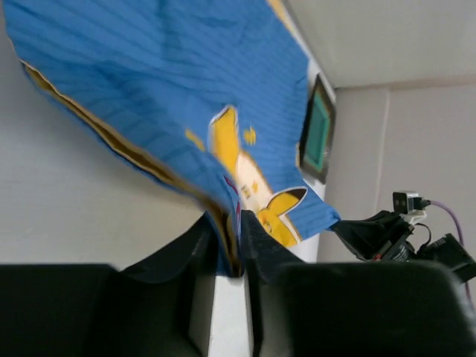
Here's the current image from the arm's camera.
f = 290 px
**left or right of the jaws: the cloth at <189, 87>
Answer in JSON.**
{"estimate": "left"}

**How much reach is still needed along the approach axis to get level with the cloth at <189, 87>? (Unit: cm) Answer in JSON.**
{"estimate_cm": 17.0}

